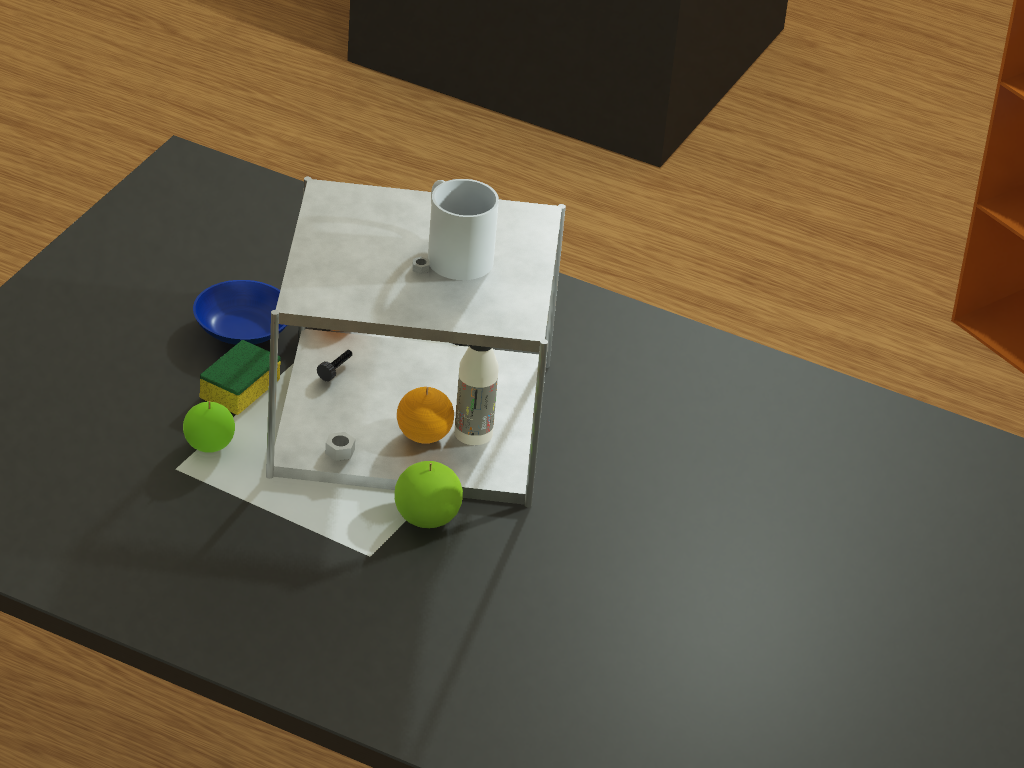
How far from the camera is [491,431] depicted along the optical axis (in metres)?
3.89

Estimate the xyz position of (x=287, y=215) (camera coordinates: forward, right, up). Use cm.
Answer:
(427.3, -30.0, 22.5)

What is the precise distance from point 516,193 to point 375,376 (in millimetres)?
1725

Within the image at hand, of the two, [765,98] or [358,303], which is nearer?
[358,303]

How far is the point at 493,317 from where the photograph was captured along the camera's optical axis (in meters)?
3.71

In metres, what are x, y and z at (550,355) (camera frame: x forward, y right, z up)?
(4.040, 0.049, 0.036)

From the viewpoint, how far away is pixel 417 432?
3850 mm

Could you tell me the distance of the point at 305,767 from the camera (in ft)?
14.76

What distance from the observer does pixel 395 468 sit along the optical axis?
3.84 m

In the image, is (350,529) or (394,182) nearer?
(350,529)

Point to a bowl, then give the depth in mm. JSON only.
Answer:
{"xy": [237, 311], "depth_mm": 4090}

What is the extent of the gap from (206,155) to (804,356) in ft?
4.46

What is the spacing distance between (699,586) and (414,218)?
1.854 ft

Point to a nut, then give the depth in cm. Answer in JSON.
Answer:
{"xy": [420, 265], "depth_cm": 376.6}

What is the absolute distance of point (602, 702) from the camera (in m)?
3.57

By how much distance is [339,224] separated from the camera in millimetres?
3838

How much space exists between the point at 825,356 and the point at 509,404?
1.49 metres

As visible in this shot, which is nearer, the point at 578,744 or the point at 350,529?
the point at 578,744

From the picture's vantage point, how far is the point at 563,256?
5525 millimetres
